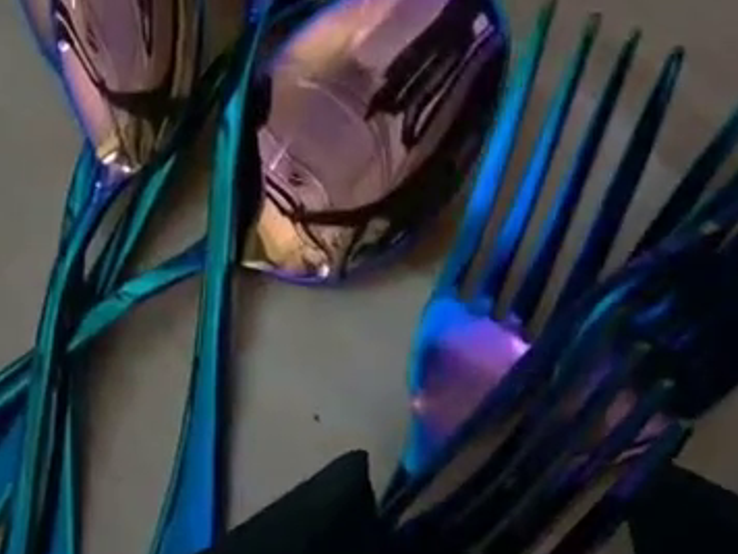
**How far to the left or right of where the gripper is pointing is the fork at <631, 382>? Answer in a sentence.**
Measured sideways from the fingers, the position of the fork at <631, 382> is 1.9 cm to the right.

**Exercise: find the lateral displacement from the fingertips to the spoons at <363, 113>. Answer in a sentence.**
Relative to the jaws, the side-to-side position of the spoons at <363, 113> is 2.1 cm to the left.

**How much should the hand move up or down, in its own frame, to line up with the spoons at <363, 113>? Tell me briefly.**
It's 5.5 cm up.

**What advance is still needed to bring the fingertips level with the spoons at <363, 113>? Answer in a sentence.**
Depth-wise, along the approach, the spoons at <363, 113> lie in front of the fingers by 2.3 cm.

